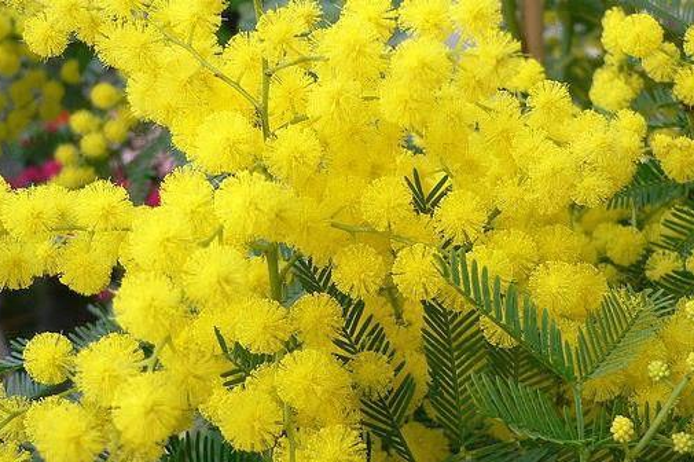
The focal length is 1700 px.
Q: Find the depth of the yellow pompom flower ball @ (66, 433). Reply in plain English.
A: From the lens, the yellow pompom flower ball @ (66, 433) is about 12.0 in away.
